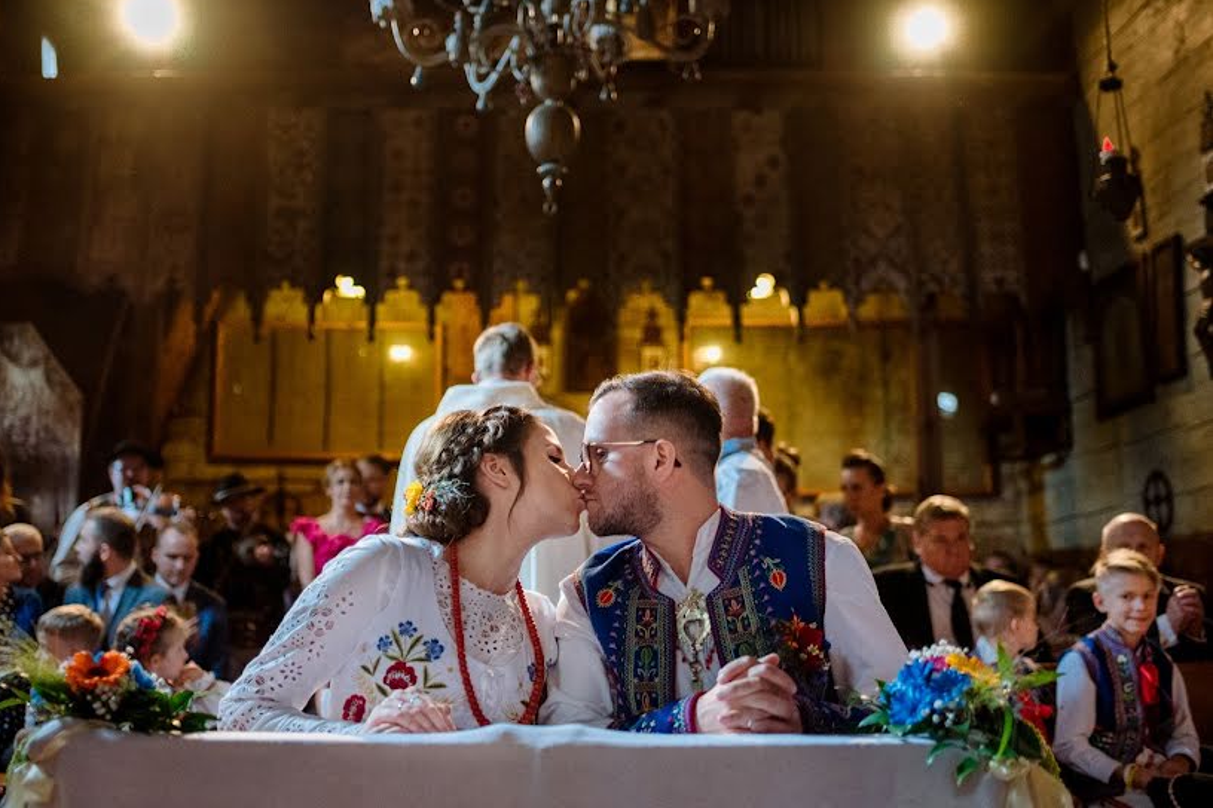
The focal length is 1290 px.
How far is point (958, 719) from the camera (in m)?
1.930
